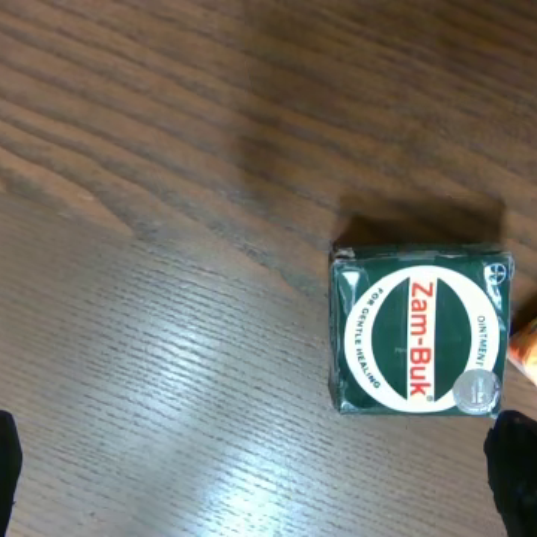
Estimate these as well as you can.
Input: Tell me the width of the dark green square Zam-Buk box in the real world. Round it.
Output: Looks like 6cm.
